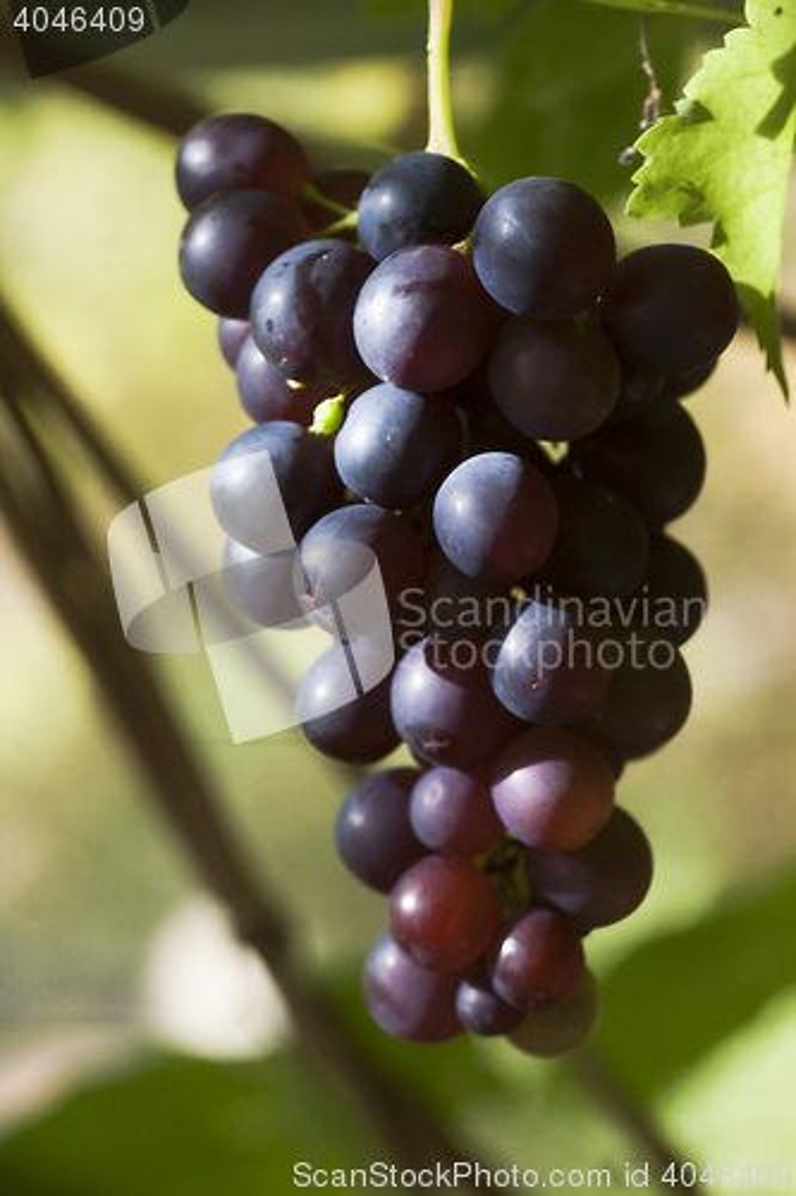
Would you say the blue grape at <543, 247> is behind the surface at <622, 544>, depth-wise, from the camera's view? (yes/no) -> No
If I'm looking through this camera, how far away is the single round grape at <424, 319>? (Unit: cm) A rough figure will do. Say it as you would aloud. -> Fourteen centimetres
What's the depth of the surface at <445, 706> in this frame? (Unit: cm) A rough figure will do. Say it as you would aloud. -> Sixteen centimetres
